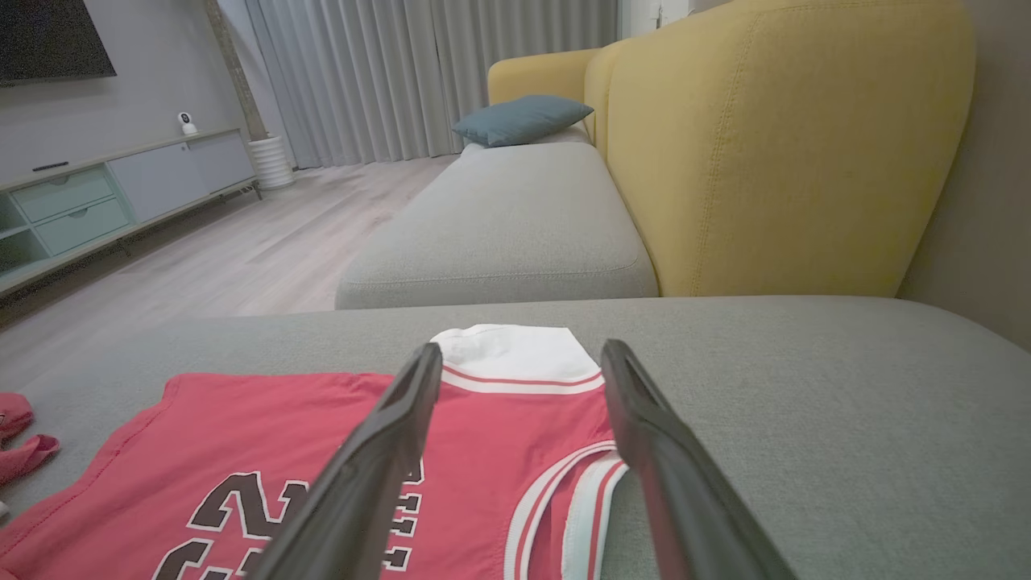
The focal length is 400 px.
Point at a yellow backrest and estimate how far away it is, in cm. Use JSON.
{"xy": [785, 109], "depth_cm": 42.7}
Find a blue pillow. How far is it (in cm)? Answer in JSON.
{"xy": [517, 122], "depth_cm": 157.3}
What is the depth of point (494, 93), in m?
2.612
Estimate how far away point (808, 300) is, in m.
0.447
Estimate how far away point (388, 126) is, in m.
3.558
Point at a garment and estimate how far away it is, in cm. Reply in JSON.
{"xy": [191, 488], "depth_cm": 28.4}
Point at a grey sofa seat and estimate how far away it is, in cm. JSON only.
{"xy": [517, 232], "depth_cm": 71.0}
